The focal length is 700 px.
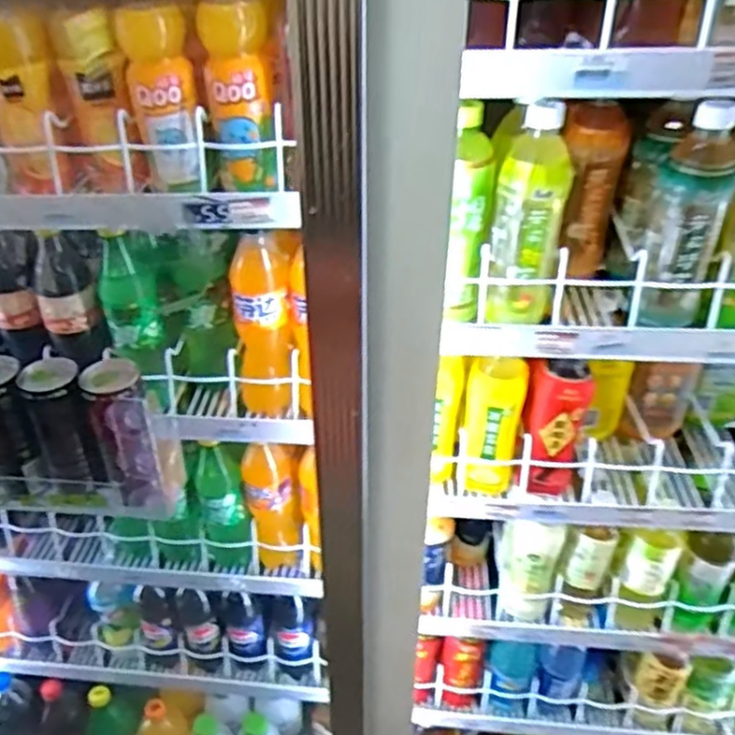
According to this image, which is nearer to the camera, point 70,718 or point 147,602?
point 147,602

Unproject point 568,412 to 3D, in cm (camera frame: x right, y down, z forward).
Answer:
(22.1, 5.1, 80.5)

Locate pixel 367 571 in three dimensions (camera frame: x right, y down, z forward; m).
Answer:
(-0.001, 0.202, 0.696)

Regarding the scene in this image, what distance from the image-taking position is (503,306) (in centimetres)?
72.9

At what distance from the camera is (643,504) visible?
871 millimetres

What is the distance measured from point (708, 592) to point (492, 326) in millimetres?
525

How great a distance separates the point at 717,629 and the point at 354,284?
32.00 inches

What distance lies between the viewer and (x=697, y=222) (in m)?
0.661

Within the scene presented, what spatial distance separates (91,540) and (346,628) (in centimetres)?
49.7

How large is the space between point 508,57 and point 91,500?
0.564 metres

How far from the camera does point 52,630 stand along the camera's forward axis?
115.1cm

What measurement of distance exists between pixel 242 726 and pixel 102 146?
983 mm

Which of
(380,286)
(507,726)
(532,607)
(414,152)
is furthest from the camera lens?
(507,726)

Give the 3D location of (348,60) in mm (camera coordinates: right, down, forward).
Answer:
(-12, -177, 408)

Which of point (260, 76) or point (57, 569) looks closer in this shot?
point (260, 76)

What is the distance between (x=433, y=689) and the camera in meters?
1.154

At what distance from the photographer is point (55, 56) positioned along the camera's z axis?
642 millimetres

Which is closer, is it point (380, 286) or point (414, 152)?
point (414, 152)

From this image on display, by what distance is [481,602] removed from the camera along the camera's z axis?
40.23 inches

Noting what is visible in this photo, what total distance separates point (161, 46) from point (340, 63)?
0.915 feet

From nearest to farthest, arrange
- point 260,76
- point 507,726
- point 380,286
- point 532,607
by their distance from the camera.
1. point 380,286
2. point 260,76
3. point 532,607
4. point 507,726

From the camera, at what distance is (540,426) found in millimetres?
827

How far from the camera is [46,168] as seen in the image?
2.212 ft
